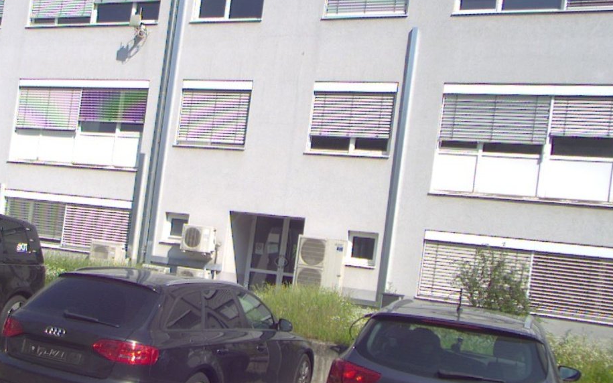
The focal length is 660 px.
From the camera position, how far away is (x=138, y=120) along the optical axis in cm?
1987

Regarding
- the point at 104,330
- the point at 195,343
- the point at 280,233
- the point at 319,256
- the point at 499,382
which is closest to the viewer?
the point at 499,382

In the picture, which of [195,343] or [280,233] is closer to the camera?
[195,343]

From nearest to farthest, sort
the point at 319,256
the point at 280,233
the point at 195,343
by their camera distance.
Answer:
the point at 195,343, the point at 319,256, the point at 280,233

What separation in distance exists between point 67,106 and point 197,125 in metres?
4.05

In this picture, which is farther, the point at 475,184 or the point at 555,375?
the point at 475,184

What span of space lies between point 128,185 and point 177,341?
12.2 m

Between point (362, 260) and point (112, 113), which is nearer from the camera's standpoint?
point (362, 260)

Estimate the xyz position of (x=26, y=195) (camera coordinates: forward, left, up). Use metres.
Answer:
(17.71, 7.83, -0.04)

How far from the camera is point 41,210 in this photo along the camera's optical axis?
17.6m

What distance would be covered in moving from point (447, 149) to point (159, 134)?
6929 mm

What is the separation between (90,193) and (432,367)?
1444 centimetres

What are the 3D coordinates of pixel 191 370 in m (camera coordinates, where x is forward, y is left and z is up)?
(5.27, 0.95, -1.42)

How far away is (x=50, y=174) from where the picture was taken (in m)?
17.6

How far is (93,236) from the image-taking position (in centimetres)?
1700

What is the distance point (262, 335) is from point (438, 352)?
7.36ft

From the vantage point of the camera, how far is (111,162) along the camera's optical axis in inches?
682

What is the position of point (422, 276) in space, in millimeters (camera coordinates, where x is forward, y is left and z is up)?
(14738, -2444, -1781)

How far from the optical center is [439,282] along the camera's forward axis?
14.6m

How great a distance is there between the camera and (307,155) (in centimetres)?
1574

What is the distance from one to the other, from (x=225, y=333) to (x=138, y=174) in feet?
37.6

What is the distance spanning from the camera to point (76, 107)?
17806 mm

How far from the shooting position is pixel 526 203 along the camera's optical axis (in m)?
14.4
